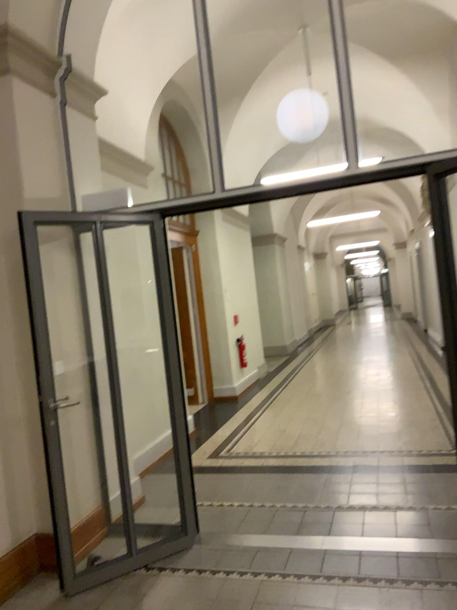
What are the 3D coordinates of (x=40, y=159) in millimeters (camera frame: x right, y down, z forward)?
(-1200, -889, 3262)

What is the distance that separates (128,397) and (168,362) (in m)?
1.50

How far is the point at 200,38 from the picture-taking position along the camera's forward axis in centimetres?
320

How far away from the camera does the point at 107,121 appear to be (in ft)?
15.3

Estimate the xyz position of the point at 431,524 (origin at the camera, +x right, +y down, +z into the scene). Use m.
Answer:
(1.25, 1.39, 3.13)

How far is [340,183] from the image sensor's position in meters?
3.04

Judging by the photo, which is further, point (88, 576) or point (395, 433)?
point (395, 433)

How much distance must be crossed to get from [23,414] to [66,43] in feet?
8.27

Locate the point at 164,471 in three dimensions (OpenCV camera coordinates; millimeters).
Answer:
(-569, 1560, 4574)

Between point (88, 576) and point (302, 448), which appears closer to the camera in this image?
point (88, 576)

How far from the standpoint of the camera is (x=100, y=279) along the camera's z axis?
3.02 m

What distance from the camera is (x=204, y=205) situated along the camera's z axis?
3.09m

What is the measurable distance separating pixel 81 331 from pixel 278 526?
181 cm

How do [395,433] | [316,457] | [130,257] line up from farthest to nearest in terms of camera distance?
[395,433]
[316,457]
[130,257]

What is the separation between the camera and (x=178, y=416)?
3.24 m

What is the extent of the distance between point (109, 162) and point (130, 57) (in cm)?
113

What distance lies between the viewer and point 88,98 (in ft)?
12.6

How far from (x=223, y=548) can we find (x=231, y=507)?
0.59 metres

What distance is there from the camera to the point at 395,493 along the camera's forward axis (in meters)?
3.65

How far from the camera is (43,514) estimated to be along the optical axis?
10.2 ft

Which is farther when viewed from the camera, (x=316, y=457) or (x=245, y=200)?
(x=316, y=457)

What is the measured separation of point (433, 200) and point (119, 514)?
2829 millimetres

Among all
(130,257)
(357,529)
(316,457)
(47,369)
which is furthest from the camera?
(316,457)
